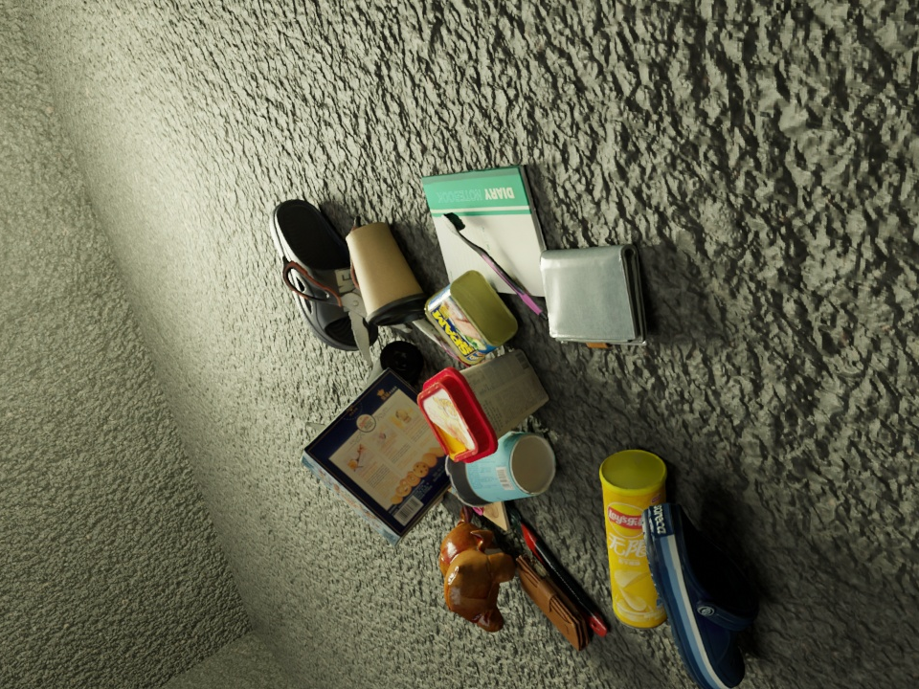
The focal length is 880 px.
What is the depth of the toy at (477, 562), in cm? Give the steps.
Opposite edges: (469, 508), (469, 621)
True size across the view ≈ 17.2 cm
Size in pixels = 621 - 508 = 113 px
Distance from the camera = focal length · true size / size in pixels = 880 · 17.2 / 113 = 133.9 cm
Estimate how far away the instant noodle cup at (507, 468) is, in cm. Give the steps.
Opposite edges: (448, 478), (555, 457)
True size across the view ≈ 14.2 cm
Size in pixels = √((555 - 448)² + (478 - 457)²) = 109 px
Distance from the camera = focal length · true size / size in pixels = 880 · 14.2 / 109 = 114.6 cm
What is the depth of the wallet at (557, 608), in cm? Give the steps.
Opposite edges: (515, 560), (588, 643)
True size across the view ≈ 15.8 cm
Size in pixels = √((588 - 515)² + (643 - 560)²) = 111 px
Distance from the camera = focal length · true size / size in pixels = 880 · 15.8 / 111 = 125.3 cm
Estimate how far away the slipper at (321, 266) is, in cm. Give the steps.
Opposite edges: (299, 199), (336, 349)
True size across the view ≈ 23.6 cm
Size in pixels = √((336 - 299)² + (349 - 199)²) = 154 px
Distance from the camera = focal length · true size / size in pixels = 880 · 23.6 / 154 = 134.9 cm
